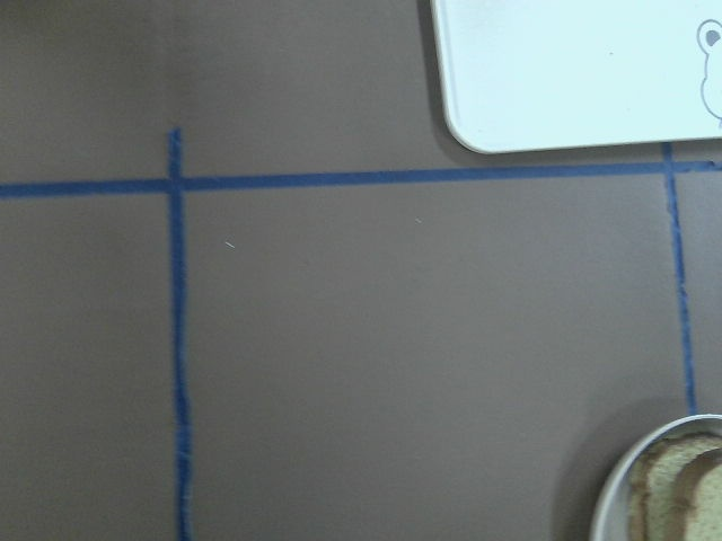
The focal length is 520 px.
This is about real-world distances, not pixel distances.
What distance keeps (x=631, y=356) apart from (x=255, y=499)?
0.308 m

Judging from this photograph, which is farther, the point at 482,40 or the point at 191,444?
the point at 482,40

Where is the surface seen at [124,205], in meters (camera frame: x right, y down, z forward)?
(-0.150, -0.043, 0.331)

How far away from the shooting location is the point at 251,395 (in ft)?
1.130

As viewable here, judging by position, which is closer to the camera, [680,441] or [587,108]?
[680,441]

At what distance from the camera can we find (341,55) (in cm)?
37.4

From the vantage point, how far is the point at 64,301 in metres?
0.320

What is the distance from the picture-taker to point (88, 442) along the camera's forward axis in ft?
1.045

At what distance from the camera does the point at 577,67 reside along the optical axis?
42.1 centimetres

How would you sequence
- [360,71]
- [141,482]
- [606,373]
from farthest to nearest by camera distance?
[606,373]
[360,71]
[141,482]

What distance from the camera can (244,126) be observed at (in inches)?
13.93

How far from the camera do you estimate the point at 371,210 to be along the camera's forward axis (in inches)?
14.68

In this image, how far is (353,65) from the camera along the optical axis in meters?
0.376

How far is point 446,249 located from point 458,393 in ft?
0.348

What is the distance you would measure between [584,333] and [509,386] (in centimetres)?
7.7

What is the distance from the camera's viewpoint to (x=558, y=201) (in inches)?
16.27

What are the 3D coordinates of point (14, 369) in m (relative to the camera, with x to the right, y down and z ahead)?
(-0.207, 0.057, 0.311)

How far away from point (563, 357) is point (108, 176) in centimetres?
34.8

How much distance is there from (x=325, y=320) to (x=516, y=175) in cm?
18.5

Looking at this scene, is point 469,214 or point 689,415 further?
point 689,415

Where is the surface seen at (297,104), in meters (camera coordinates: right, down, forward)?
(-0.045, -0.118, 0.364)

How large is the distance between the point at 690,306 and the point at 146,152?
442 millimetres

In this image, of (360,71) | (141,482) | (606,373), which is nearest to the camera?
(141,482)
